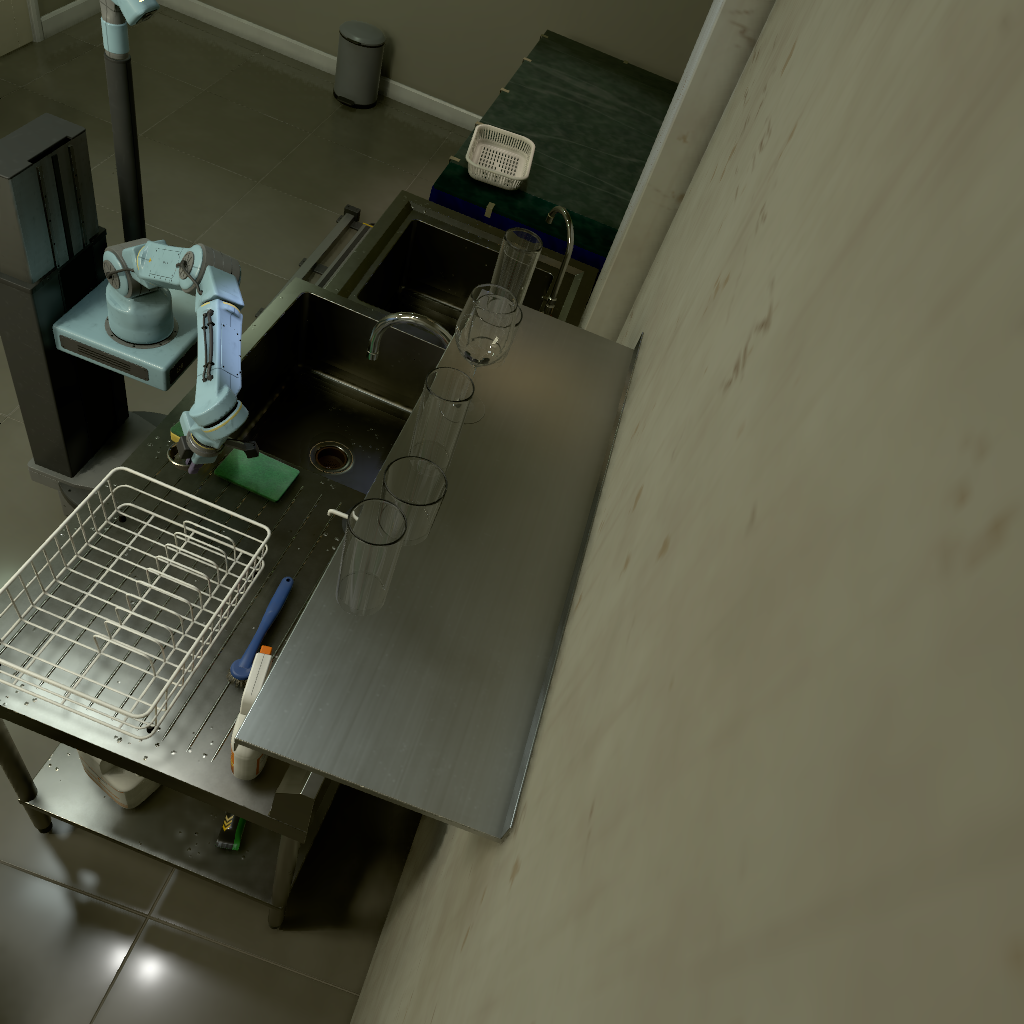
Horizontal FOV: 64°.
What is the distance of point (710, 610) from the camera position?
0.472 metres

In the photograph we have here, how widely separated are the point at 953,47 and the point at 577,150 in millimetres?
3175

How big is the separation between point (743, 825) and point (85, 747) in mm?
1324

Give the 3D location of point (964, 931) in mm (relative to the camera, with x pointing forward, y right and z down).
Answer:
(193, 108, 100)

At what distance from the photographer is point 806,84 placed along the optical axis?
2.680 feet

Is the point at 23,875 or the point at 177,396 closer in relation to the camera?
the point at 23,875

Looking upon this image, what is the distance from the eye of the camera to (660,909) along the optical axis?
1.231ft

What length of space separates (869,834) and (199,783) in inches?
51.12

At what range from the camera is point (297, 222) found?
3795 mm

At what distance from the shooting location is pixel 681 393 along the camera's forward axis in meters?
0.836

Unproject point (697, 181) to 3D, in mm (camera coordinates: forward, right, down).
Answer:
(1533, 351, -625)

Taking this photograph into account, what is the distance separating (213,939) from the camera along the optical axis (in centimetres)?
195.2

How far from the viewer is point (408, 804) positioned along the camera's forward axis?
845mm

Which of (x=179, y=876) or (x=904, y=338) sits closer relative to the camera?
(x=904, y=338)

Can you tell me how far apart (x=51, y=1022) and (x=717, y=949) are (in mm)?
2061

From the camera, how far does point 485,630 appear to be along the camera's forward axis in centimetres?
100.0

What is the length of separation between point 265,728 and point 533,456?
21.87 inches

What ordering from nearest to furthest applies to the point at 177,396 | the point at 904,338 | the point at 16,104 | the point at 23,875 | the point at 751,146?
1. the point at 904,338
2. the point at 751,146
3. the point at 23,875
4. the point at 177,396
5. the point at 16,104

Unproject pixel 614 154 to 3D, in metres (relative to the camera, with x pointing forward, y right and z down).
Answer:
(3.424, 0.433, -1.510)

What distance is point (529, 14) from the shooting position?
428.7 cm

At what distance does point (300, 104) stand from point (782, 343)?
15.299 feet

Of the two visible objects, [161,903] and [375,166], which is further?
[375,166]

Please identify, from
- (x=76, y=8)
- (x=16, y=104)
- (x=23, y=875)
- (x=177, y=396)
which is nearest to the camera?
(x=23, y=875)
